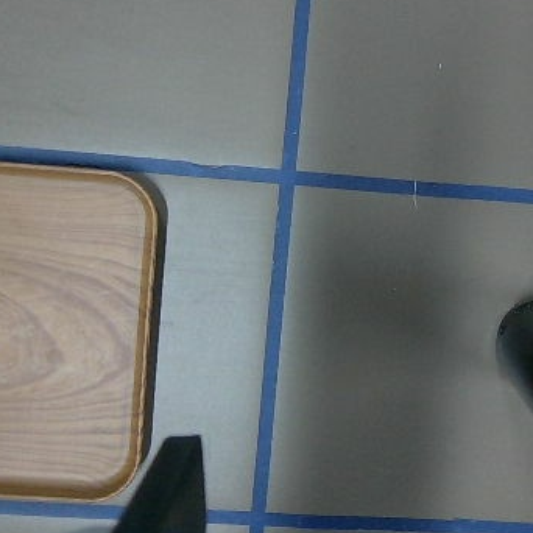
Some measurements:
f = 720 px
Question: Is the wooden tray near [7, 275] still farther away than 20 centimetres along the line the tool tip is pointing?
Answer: Yes

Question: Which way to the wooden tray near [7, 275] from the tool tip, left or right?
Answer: Left

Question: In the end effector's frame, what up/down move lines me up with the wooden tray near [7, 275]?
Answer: Down by 3.1 centimetres

